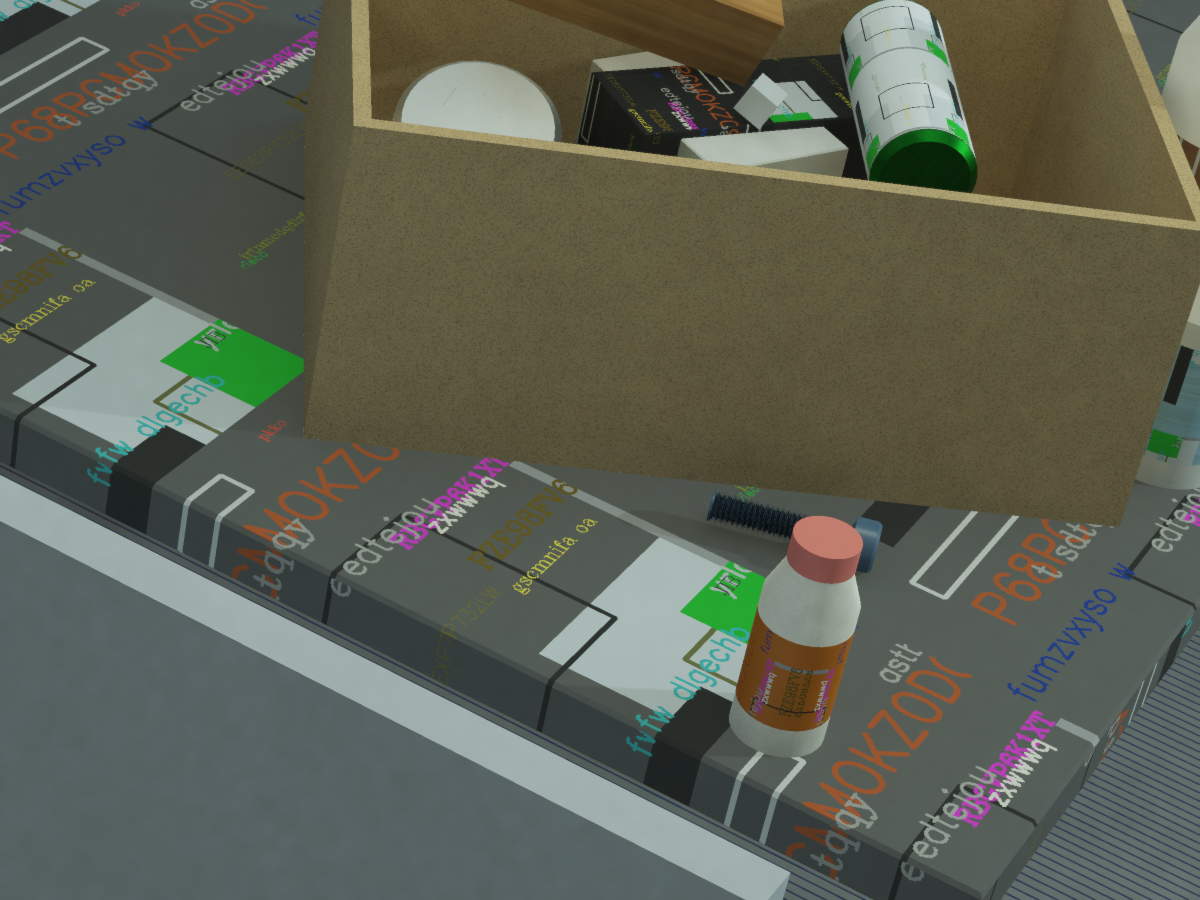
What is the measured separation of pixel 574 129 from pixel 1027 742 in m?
0.499

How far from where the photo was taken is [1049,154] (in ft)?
6.002

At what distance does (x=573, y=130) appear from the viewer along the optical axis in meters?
1.855

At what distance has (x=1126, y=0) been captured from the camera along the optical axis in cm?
215.8

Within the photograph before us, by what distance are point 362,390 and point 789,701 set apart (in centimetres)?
27.0

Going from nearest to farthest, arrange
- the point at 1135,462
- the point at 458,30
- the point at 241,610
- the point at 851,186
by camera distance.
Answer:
the point at 241,610
the point at 851,186
the point at 1135,462
the point at 458,30

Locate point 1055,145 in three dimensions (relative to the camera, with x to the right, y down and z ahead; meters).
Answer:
(0.242, -0.162, 1.820)

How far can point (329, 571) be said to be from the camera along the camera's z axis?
1.525 m

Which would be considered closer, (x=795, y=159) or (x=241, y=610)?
(x=241, y=610)

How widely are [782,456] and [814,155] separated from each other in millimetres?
175

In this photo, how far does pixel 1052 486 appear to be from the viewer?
165.1 centimetres

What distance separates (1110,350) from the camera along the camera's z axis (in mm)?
1607

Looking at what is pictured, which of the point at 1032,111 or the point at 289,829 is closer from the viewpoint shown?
the point at 289,829

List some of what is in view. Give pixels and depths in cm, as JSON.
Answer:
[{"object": "bottle", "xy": [799, 641], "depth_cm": 143.9}, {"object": "cube", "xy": [760, 101], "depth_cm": 170.7}]

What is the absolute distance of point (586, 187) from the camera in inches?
60.47

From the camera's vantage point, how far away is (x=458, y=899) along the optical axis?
1.072m

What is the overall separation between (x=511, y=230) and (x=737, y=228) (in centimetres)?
10.3

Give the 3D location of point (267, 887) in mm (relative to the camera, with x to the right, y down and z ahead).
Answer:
(-108, 142, 1112)
